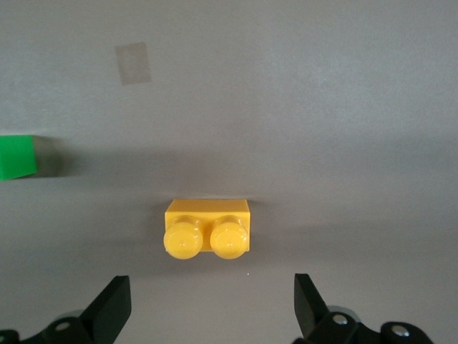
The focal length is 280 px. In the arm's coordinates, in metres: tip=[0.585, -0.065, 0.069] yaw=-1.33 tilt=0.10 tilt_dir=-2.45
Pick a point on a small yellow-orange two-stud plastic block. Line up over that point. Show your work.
Small yellow-orange two-stud plastic block: pixel (199, 225)
Going straight down, the gripper lands at: (214, 258)
Gap right in the image ≈ -0.010 m
Gap up in the image ≈ 0.021 m
Image right, in the arm's axes = (cos(yaw), sin(yaw)) = (cos(-1.33), sin(-1.33)) = (0.238, -0.971)
Image up, in the arm's axes = (-sin(yaw), cos(yaw)) = (0.971, 0.238)
Move = gap right × image right + gap up × image up = -0.010 × (0.238, -0.971) + 0.021 × (0.971, 0.238) = (0.018, 0.015) m
Target = tip + move = (0.585, -0.065) + (0.018, 0.015) = (0.603, -0.050) m
Length of the move = √(0.018² + 0.015²) = 0.023 m
Lined up before the move (within 0.02 m)? 0.023 ≥ 0.02, so no
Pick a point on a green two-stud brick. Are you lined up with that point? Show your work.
Green two-stud brick: pixel (18, 161)
Going straight down, the gripper lands at: (214, 258)
Gap right in the image ≈ -0.144 m
Gap up in the image ≈ 0.067 m
Image right, in the arm's axes = (cos(yaw), sin(yaw)) = (cos(-1.33), sin(-1.33)) = (0.238, -0.971)
Image up, in the arm's axes = (-sin(yaw), cos(yaw)) = (0.971, 0.238)
Move = gap right × image right + gap up × image up = -0.144 × (0.238, -0.971) + 0.067 × (0.971, 0.238) = (0.031, 0.156) m
Target = tip + move = (0.585, -0.065) + (0.031, 0.156) = (0.616, 0.091) m
Length of the move = √(0.031² + 0.156²) = 0.159 m
Lined up (within 0.02 m)? 0.159 ≥ 0.02, so no
